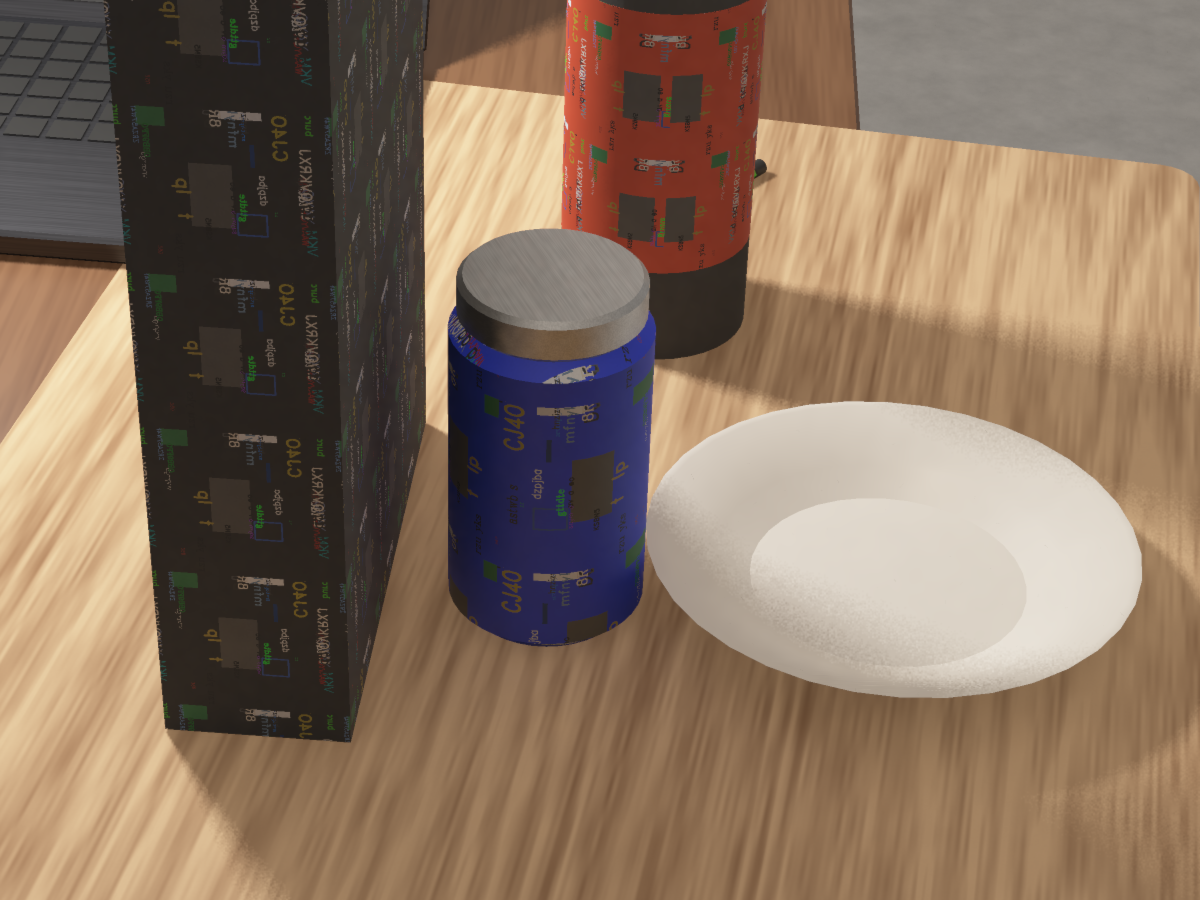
further back: pixel (1094, 337) or the jar at (549, 435)	Pixel (1094, 337)
further back: the plate at (894, 549) or pixel (771, 34)	Pixel (771, 34)
further back: pixel (874, 764) or pixel (16, 75)	Pixel (16, 75)
